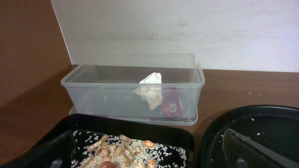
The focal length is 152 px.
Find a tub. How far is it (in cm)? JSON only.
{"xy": [107, 93], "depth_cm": 30.3}
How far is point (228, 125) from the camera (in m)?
0.319
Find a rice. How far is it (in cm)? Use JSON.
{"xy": [144, 152], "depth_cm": 28.7}
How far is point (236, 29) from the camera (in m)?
0.512
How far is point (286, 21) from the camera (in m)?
0.471
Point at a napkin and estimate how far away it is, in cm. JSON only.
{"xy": [150, 88], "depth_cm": 30.0}
